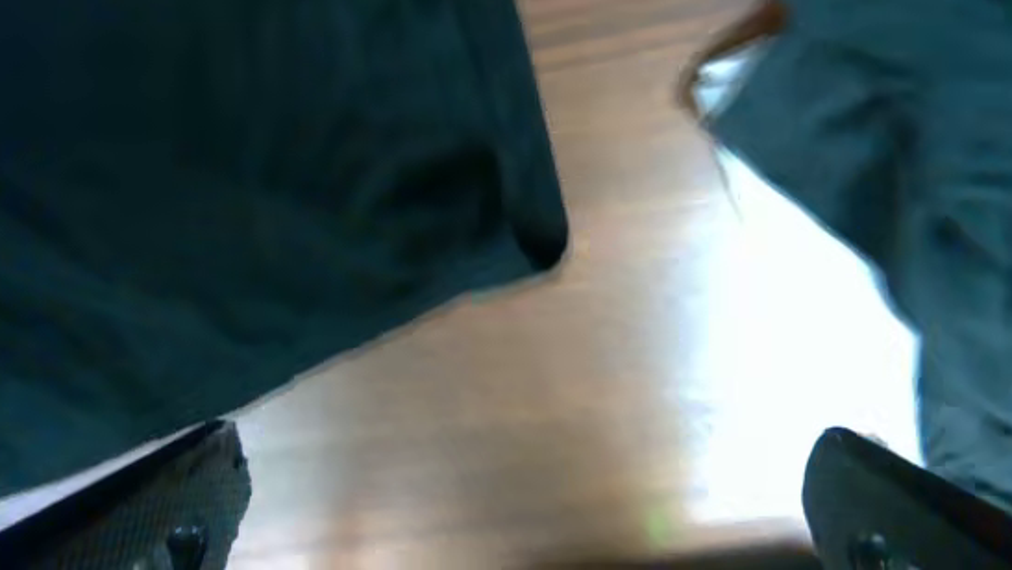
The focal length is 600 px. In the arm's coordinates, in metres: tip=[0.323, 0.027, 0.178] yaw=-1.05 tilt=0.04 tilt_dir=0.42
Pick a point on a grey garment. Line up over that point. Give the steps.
Grey garment: pixel (975, 182)
Where the gripper would land: (526, 153)
Error right in the picture ≈ 0.172 m
Error up in the picture ≈ 0.000 m
Picture right, in the arm's axes = (cos(yaw), sin(yaw)) = (cos(-1.05), sin(-1.05)) = (0.498, -0.867)
Picture up, in the arm's axes = (-sin(yaw), cos(yaw)) = (0.867, 0.498)
Move = error right * picture right + error up * picture up = 0.172 * (0.498, -0.867) + 0.000 * (0.867, 0.498) = (0.086, -0.149) m
Target = tip + move = (0.323, 0.027) + (0.086, -0.149) = (0.409, -0.122) m
Distance to move = sqrt(0.086^2 + (-0.149)^2) = 0.172 m
Lined up before moving (within 0.02 m)? 0.172 >= 0.02, so no
